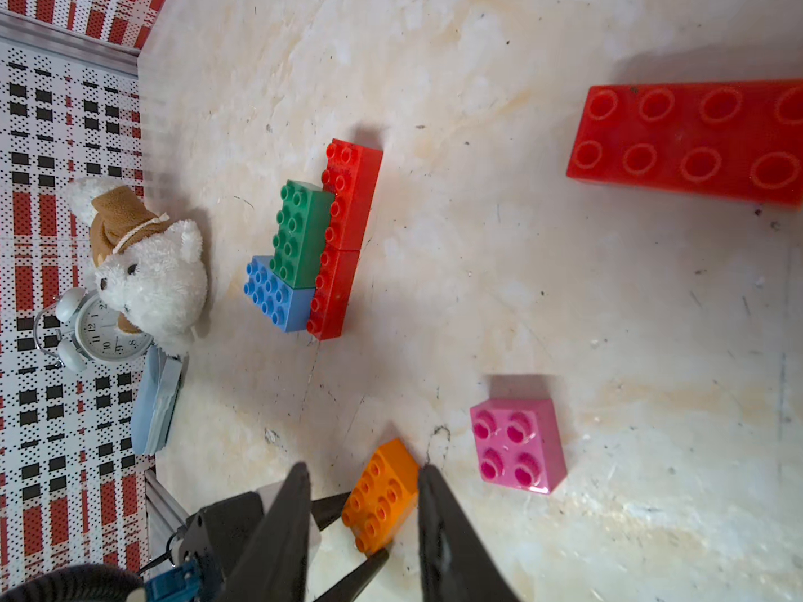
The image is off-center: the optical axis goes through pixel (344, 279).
Could you work out the 3D offset from the gripper's fingertips to the pink square? Three numbers please, in centimetres, along the camera axes: x right, y down, z forward.
Answer: [6.9, 1.8, 6.8]
